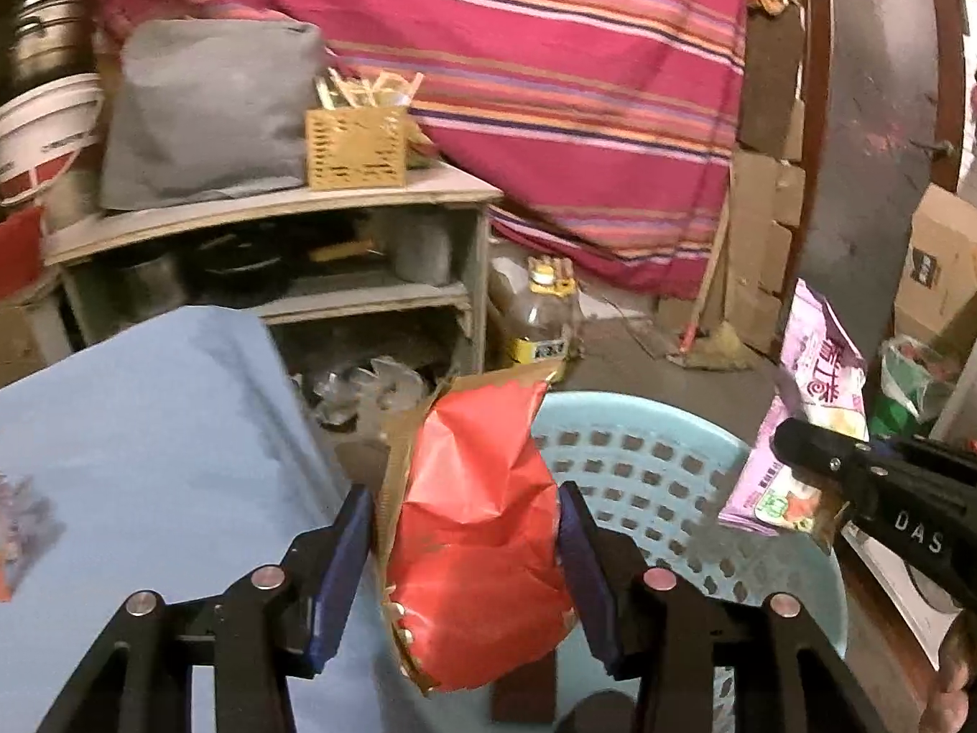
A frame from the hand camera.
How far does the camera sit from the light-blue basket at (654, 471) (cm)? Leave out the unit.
29.4
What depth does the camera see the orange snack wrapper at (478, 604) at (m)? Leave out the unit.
0.102
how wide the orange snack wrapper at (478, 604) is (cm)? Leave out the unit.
4.5
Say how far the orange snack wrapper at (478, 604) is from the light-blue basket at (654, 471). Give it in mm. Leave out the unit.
234
